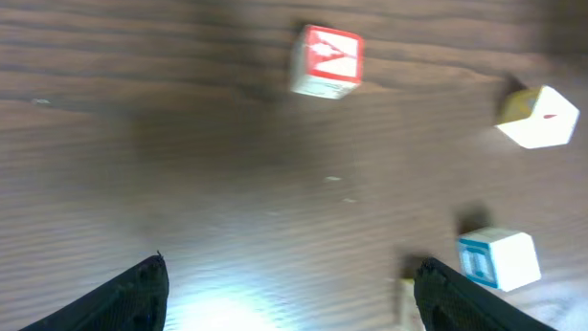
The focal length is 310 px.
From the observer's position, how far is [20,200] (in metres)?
0.152

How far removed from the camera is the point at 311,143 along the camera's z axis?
19.7 centimetres

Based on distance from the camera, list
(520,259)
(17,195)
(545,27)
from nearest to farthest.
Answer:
(17,195) → (520,259) → (545,27)

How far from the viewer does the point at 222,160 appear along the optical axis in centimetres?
18.1

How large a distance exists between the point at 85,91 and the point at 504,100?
0.958ft

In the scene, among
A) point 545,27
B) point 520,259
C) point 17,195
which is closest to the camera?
point 17,195

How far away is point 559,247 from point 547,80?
139 millimetres

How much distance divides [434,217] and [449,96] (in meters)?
0.092

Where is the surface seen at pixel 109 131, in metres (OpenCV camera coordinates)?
(-0.099, -0.018, 0.165)

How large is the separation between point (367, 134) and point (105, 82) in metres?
0.159

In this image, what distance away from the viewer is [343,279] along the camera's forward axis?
0.196 metres

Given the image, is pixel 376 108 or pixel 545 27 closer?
pixel 376 108

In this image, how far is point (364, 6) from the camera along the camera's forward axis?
0.217 meters

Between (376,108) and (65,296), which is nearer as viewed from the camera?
(65,296)

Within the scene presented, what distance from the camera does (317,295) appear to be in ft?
0.624

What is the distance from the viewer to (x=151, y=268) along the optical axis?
8.6 centimetres

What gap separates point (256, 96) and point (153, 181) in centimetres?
7.7

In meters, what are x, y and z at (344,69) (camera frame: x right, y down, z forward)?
(0.028, -0.054, 0.173)

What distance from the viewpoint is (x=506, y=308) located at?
64 mm

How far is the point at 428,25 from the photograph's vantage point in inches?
9.15

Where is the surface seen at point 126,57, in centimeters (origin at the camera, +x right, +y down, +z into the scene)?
(-9.3, -6.0, 17.1)

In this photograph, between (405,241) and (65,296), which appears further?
(405,241)

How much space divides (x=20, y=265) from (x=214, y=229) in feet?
0.306
